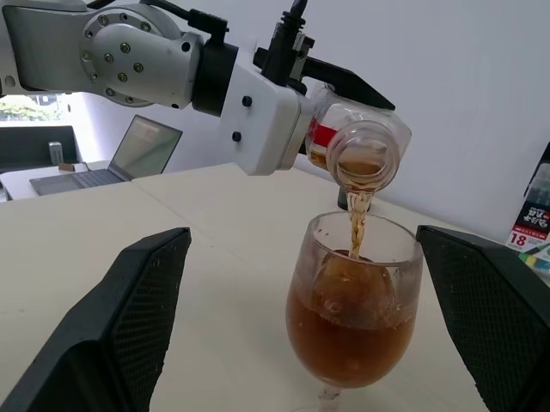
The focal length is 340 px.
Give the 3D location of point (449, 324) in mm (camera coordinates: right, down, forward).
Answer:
(45, 30, 85)

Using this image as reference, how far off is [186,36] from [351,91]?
10.3 centimetres

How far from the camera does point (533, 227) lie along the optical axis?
19.21 inches

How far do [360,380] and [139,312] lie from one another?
0.142 m

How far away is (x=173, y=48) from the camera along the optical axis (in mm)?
197

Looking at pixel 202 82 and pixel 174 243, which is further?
pixel 202 82

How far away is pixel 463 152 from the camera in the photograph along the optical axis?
58.6cm

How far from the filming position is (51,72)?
205 mm

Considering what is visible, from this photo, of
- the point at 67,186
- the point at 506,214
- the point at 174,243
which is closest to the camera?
the point at 174,243

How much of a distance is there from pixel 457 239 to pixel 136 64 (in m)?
0.198

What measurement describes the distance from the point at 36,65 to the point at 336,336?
0.232 metres

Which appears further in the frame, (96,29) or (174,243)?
(96,29)

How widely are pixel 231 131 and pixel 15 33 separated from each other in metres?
0.139

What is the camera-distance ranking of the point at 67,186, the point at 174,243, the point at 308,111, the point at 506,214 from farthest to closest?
the point at 67,186 > the point at 506,214 > the point at 308,111 > the point at 174,243

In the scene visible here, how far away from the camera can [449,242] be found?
0.087 m

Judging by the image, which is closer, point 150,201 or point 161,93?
point 161,93

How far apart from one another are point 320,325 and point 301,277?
2.5cm

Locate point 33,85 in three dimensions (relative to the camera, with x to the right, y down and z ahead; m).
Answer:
(-0.147, -0.075, 0.208)

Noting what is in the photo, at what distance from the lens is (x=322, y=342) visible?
6.59 inches

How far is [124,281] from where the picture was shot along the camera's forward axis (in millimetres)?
67

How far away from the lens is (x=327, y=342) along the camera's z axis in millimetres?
166

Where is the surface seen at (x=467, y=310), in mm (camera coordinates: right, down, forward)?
(45, 24, 77)

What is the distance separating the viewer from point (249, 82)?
0.574 feet
